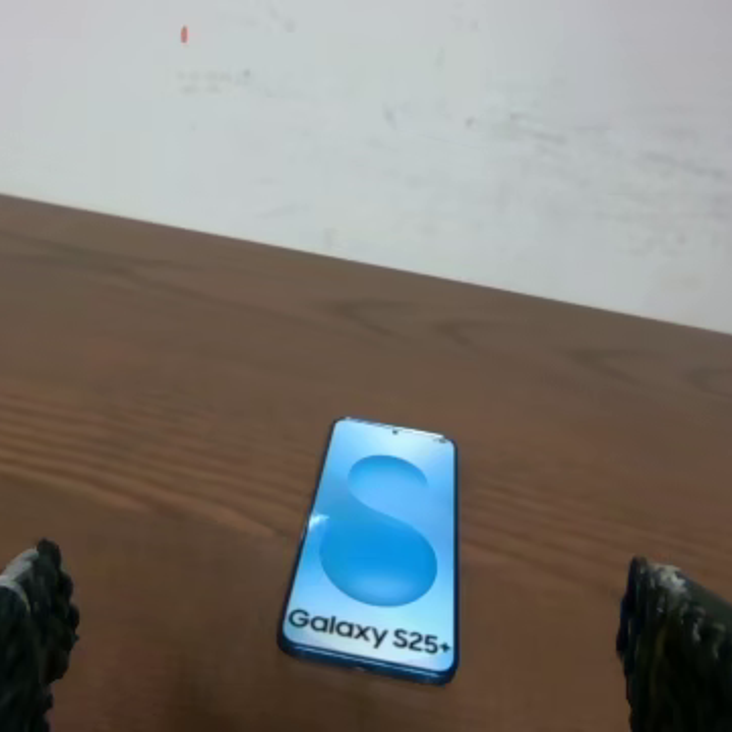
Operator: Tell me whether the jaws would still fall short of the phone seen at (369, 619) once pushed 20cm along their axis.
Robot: No.
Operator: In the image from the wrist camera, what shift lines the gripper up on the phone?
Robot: Right: 1cm and down: 15cm.
